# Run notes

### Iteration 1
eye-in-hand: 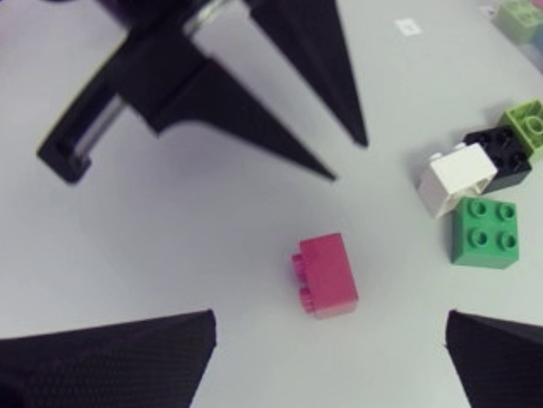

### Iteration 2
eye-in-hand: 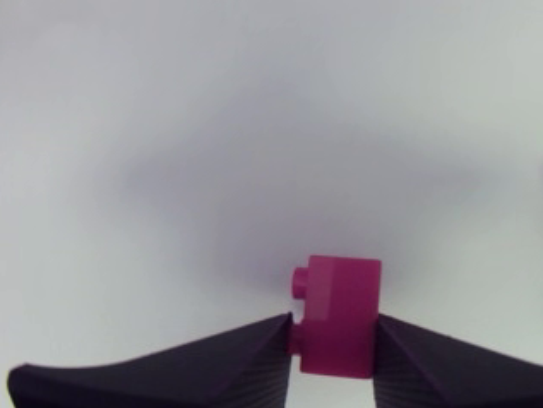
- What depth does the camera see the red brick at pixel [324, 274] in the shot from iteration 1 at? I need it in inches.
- Roughly 6.4 in
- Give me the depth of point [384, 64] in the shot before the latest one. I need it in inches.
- Roughly 9.7 in

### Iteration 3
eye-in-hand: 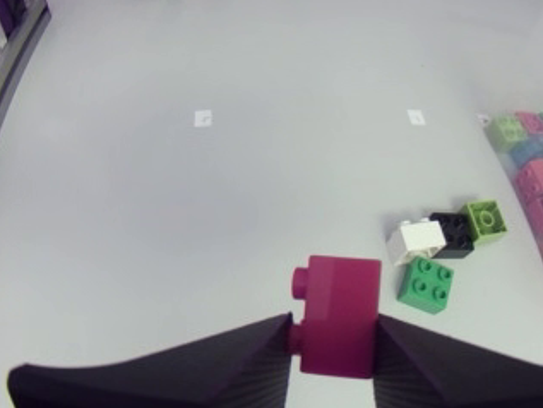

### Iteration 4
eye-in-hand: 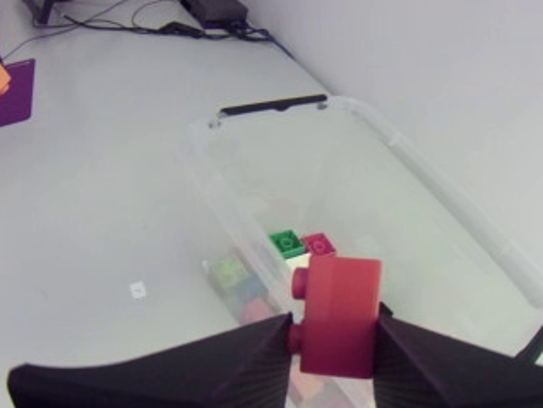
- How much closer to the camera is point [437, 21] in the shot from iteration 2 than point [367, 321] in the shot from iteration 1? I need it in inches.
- 1.1 in
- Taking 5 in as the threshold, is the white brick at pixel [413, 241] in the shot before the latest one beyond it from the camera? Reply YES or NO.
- YES

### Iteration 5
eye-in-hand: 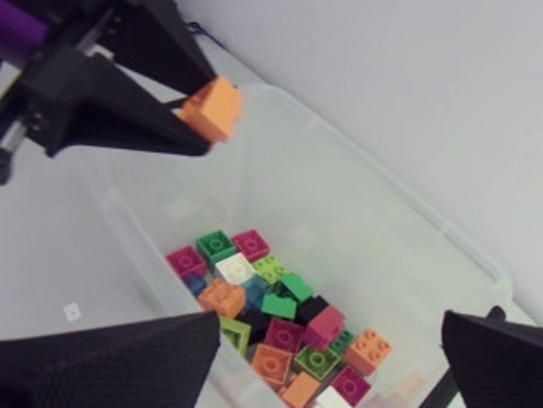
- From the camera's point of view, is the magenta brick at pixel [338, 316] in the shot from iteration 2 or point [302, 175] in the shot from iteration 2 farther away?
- Point [302, 175] in the shot from iteration 2
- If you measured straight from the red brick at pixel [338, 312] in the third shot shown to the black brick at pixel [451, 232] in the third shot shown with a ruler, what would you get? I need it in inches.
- Roughly 8.2 in
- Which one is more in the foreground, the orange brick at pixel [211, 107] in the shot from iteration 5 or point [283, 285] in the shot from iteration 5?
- The orange brick at pixel [211, 107] in the shot from iteration 5
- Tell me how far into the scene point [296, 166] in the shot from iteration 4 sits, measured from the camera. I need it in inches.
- Roughly 15.3 in
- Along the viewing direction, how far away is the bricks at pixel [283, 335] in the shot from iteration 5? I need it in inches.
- Roughly 13.6 in
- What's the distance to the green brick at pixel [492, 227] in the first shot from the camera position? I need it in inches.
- Roughly 6.7 in
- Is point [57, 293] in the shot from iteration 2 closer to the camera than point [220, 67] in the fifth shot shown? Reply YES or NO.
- YES
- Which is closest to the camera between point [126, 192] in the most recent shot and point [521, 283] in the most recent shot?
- Point [126, 192] in the most recent shot
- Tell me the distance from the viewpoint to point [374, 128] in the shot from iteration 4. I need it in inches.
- Roughly 14.0 in
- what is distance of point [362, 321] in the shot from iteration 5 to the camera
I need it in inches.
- Roughly 13.3 in
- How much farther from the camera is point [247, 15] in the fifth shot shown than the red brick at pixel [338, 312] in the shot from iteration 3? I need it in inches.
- 25.0 in
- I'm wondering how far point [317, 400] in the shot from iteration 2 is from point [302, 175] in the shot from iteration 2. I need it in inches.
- Roughly 3.3 in
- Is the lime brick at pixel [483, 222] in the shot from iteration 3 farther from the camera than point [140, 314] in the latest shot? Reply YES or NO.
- NO
